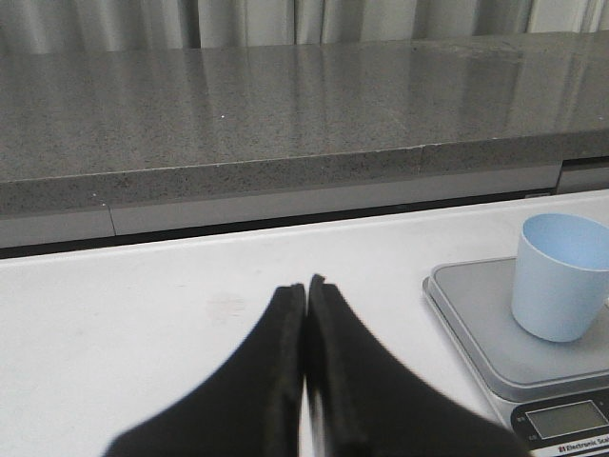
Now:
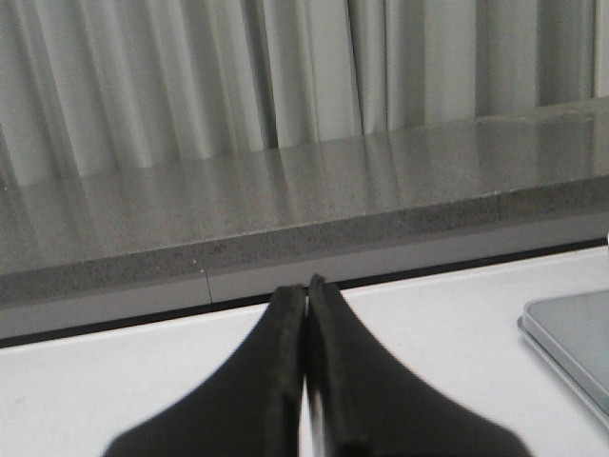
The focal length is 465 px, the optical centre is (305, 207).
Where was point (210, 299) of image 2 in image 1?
[114, 232]
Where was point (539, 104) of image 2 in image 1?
[474, 30]
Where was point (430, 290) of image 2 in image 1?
[345, 238]
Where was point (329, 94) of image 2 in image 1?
out of view
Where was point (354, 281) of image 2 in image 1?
[270, 221]
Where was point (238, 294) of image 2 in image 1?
[145, 229]
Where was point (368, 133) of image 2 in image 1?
[301, 44]
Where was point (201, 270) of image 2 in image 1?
[102, 204]
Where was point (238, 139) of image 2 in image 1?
[154, 32]
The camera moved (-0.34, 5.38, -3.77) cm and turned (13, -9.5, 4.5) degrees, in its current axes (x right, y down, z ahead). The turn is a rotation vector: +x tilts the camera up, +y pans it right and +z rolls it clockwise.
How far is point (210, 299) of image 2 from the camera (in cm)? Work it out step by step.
In image 1: (114, 232)
Lens distortion: small
Without the rotation = (114, 232) rotated by (-13, 9.5, -4.5) degrees = (200, 349)
Shift in y = 349 − 299 = 50 px
Pixels from centre = 349 − 207 = 142 px
Depth = (focal length × move down − pixels from centre × move ahead) / shift = (465 × 5.38 − 142 × (-3.77)) / 50 = (2501.7 − (-535.34)) / 50 = 3037.04 / 50 = 60.7 cm
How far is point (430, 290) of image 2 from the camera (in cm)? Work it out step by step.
In image 1: (345, 238)
Lens distortion: small
Without the rotation = (345, 238) rotated by (-13, 9.5, -4.5) degrees = (435, 344)
Shift in y = 344 − 290 = 54 px
Pixels from centre = 344 − 207 = 137 px
Depth = (focal length × move down − pixels from centre × move ahead) / shift = (465 × 5.38 − 137 × (-3.77)) / 54 = (2501.7 − (-516.49)) / 54 = 3018.19 / 54 = 55.9 cm
